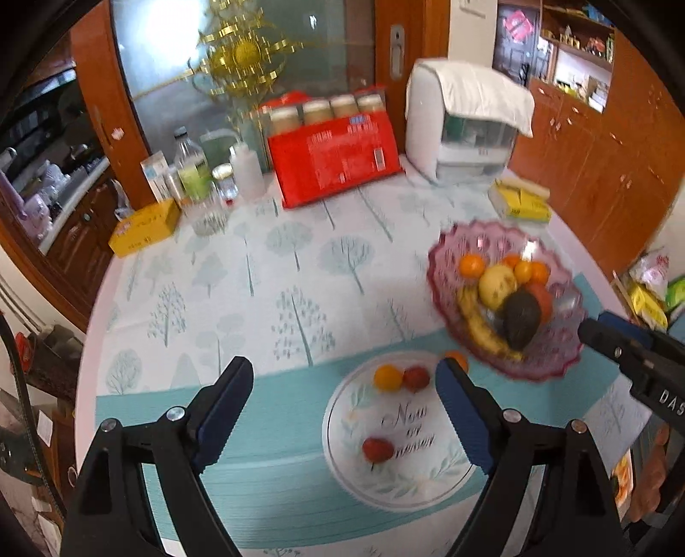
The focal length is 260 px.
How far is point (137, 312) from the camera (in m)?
0.382
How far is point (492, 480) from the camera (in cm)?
4.6
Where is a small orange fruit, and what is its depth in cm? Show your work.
Position in the image: (388, 378)
Edge pixels: (373, 378), (403, 378)
Size in the image = 403 − 373 = 30 px
Actual size ≈ 3.5 cm
Depth = focal length × actual size ÷ size in the image = 260 × 3.5 ÷ 30 = 30.3 cm
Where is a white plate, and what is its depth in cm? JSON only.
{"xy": [428, 480], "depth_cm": 23.5}
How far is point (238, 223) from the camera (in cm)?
50.3
